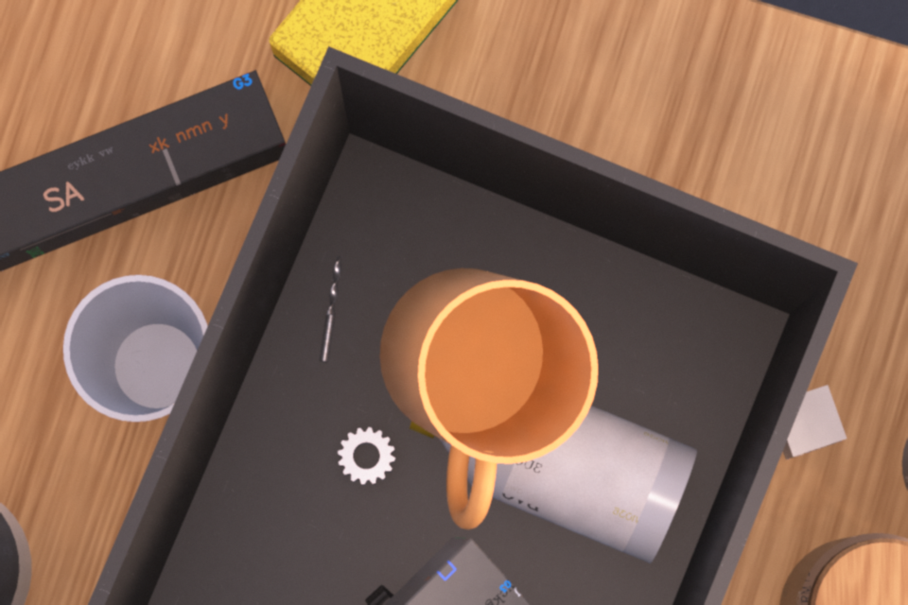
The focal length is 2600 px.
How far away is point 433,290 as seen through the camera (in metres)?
1.22

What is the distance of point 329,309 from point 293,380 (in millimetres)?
41

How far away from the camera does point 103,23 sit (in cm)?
136.2

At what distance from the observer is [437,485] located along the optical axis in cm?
133.0

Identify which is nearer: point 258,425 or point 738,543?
point 738,543

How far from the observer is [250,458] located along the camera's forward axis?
1332mm

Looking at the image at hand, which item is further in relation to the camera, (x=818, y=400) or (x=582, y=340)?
(x=818, y=400)

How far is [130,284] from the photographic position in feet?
4.12

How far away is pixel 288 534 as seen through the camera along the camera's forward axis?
1.33 m

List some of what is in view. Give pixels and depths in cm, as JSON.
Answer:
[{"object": "gear", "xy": [366, 440], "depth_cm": 131.9}, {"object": "cube", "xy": [814, 424], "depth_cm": 130.9}]

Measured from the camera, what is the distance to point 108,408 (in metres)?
1.25

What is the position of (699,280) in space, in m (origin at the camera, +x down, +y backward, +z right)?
(-0.011, -1.344, 0.127)

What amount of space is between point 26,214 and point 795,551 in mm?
426

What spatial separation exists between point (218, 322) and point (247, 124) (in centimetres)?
17.2

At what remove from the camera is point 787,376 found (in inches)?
47.66

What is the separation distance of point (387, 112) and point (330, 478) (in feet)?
0.66

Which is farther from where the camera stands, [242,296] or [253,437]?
[253,437]

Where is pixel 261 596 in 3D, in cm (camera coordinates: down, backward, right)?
(15.0, -132.3, -9.8)
